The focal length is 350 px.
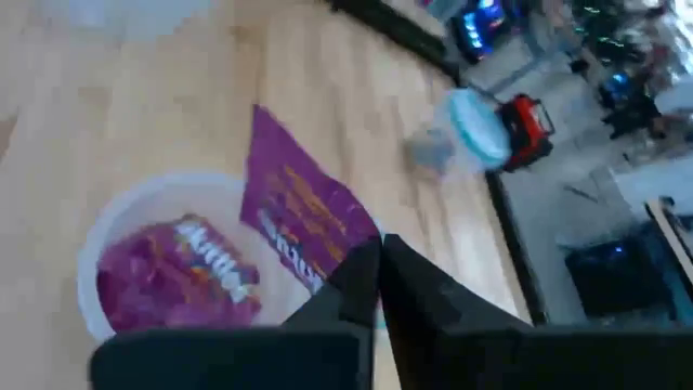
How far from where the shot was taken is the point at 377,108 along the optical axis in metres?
0.43

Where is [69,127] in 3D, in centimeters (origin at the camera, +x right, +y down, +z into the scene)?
(-17.0, -4.3, 21.4)

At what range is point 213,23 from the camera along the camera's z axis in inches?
12.64

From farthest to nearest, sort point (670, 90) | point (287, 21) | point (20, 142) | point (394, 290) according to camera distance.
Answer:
point (670, 90), point (287, 21), point (20, 142), point (394, 290)

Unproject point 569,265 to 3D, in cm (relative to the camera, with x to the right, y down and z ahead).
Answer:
(160.1, 49.9, 250.1)

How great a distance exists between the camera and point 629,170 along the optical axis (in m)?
2.31

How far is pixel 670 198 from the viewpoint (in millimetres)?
2188

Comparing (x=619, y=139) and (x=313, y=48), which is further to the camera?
(x=619, y=139)

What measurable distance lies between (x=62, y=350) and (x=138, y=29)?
0.750ft

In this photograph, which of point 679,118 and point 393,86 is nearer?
point 393,86

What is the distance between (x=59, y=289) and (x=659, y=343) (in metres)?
0.23

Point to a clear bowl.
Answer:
(129,217)

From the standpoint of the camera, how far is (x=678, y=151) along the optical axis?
212.9 centimetres

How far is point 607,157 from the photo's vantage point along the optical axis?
2383mm

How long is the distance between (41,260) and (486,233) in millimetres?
446

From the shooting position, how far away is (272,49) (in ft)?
1.17

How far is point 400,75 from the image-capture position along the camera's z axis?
500 millimetres

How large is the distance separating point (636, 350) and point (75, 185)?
0.828 ft

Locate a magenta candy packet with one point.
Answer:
(295, 211)
